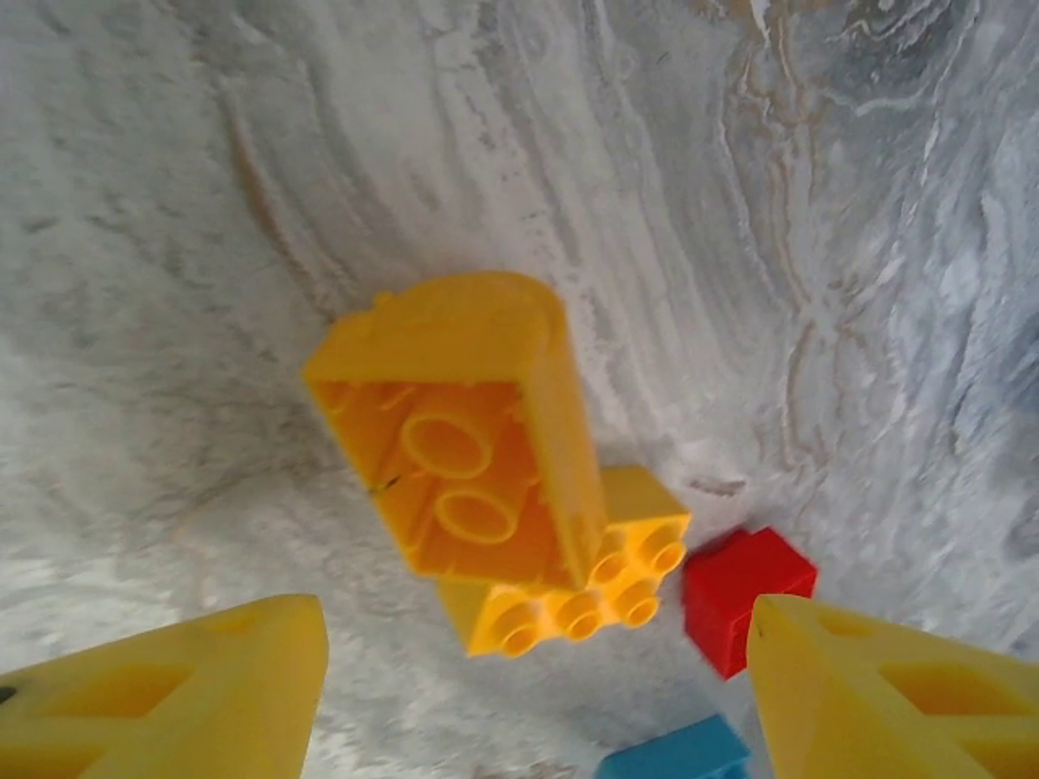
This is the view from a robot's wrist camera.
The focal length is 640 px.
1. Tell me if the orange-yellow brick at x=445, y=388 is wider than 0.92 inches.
yep
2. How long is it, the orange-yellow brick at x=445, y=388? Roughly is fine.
roughly 2 inches
